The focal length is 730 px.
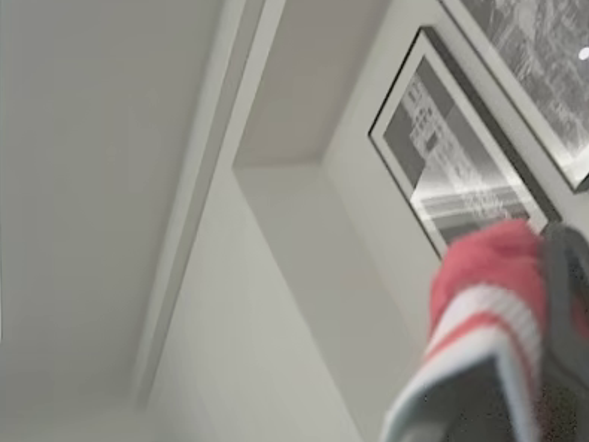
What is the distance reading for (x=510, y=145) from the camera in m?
1.57

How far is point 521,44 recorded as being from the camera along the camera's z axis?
1498 millimetres

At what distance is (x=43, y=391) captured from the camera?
335.6 centimetres

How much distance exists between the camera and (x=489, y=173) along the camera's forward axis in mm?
1595

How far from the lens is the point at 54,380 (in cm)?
331.0

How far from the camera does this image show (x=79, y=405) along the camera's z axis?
3561mm

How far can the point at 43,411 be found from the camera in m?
3.50
